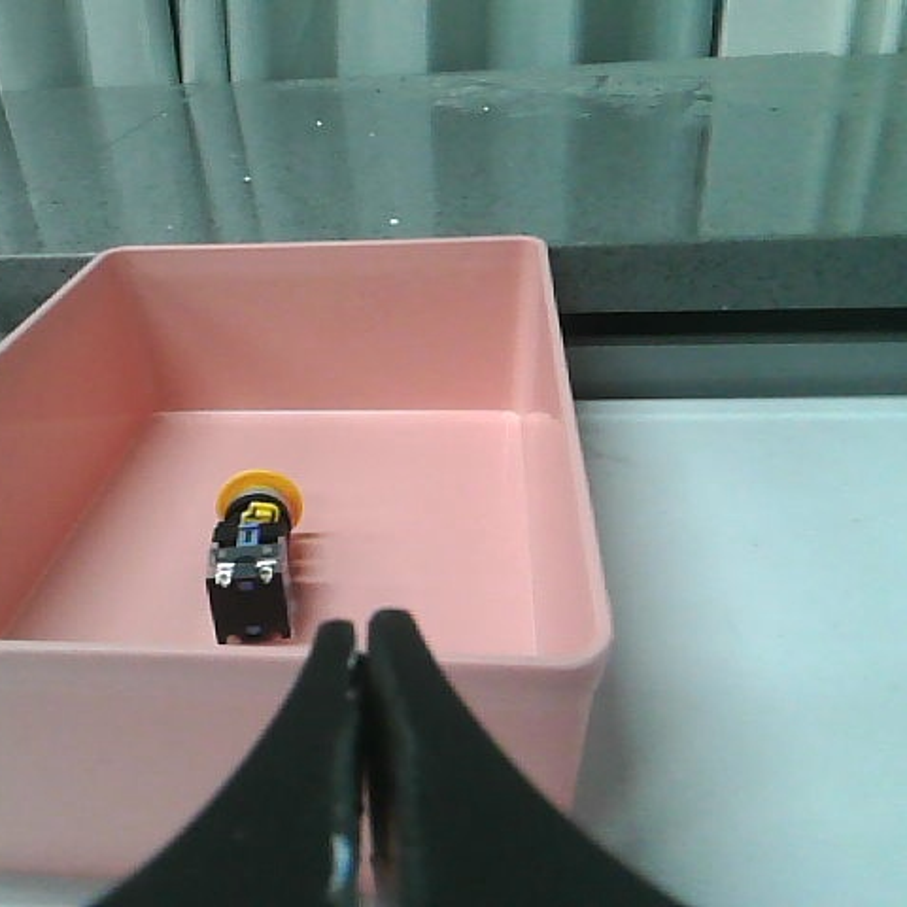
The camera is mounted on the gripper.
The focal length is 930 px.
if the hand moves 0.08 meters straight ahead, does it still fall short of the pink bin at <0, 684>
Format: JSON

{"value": true}

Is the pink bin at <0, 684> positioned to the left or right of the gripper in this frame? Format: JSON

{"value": "left"}

